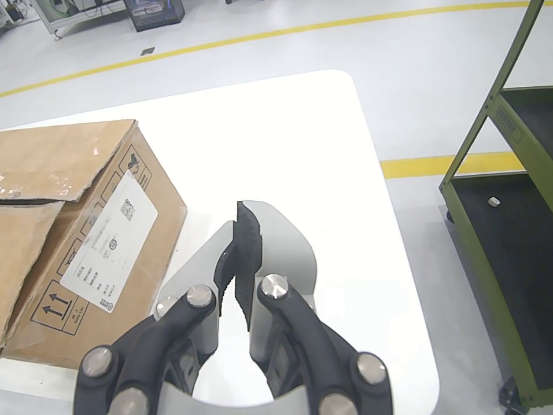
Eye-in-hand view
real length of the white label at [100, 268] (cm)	12.9
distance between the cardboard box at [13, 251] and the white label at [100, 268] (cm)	7.4
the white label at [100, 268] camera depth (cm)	27.4
